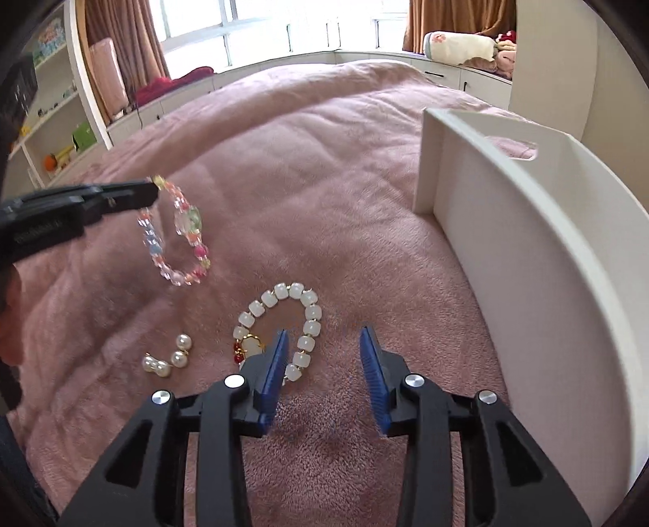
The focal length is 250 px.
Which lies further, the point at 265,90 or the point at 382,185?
the point at 265,90

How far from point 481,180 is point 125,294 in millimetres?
280

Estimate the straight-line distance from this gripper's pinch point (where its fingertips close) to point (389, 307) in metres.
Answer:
0.048

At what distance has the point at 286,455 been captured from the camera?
0.361 ft

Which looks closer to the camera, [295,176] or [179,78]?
[295,176]

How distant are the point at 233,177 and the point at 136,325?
6.76 inches

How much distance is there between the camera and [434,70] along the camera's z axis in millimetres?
1072

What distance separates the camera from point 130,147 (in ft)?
1.748

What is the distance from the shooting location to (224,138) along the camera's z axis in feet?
1.029

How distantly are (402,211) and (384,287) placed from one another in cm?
8.5

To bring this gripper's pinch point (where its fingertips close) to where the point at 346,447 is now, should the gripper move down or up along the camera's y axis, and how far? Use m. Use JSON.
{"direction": "down", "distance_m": 0.060}

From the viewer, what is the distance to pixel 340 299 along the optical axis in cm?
15.8

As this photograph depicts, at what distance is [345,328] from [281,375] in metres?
0.062

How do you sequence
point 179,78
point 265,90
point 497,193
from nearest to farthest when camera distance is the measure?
point 497,193 → point 265,90 → point 179,78

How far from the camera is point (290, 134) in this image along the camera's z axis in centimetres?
27.8

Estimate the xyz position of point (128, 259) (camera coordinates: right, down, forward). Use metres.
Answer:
(-0.191, -0.010, 0.188)

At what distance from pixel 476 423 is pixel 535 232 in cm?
7.7

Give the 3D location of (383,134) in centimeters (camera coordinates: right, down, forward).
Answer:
(7.7, -17.6, 28.6)

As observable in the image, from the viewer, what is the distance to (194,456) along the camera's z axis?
4.25 inches

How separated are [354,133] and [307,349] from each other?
26.3 centimetres

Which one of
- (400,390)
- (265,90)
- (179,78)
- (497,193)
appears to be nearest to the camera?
(400,390)

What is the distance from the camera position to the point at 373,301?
15.5 centimetres

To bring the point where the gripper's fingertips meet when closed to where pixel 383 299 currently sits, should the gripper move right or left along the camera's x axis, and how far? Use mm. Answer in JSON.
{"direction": "right", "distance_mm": 36}

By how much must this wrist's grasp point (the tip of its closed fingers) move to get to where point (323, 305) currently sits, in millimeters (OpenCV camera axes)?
(-2, -14, 28)

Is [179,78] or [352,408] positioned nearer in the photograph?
[352,408]

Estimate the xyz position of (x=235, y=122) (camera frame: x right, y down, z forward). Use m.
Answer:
(-0.139, -0.230, 0.323)

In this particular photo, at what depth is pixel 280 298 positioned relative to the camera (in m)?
0.163
